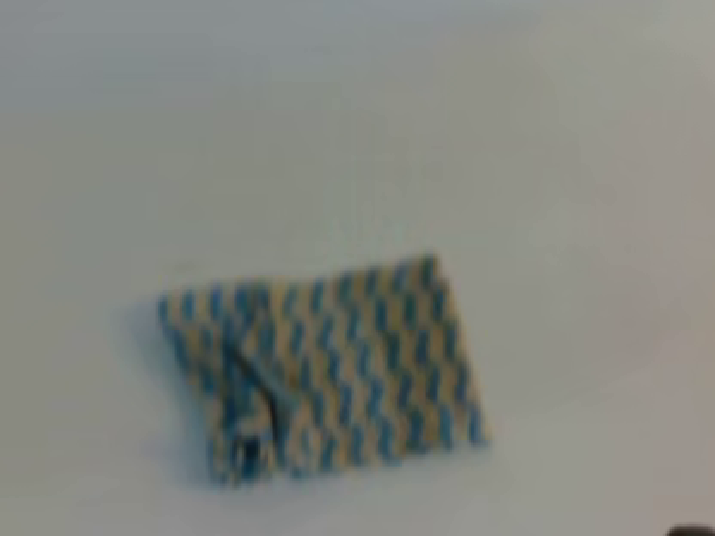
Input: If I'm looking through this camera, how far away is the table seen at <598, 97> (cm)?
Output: Looks like 53.7 cm.
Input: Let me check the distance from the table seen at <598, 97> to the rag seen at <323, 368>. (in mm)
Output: Around 210 mm, point to point.
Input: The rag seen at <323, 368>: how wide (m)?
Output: I'd say 0.122 m.
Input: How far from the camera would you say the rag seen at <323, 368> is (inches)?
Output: It's 18.2 in away.
